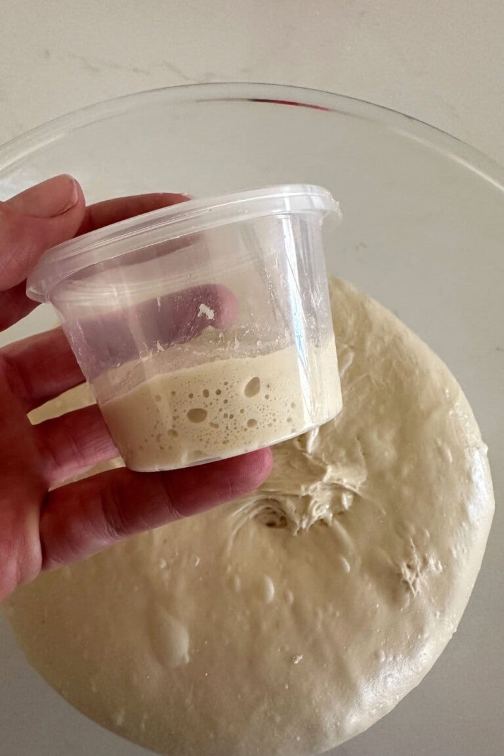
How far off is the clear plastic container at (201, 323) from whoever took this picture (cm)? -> 22 cm.
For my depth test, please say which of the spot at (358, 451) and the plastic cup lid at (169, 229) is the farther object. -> The spot at (358, 451), by depth.
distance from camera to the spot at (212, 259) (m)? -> I'd say 0.22 m.
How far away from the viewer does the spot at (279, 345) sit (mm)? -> Roughly 226 mm from the viewpoint.
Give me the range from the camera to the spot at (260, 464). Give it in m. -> 0.26 m from the camera.
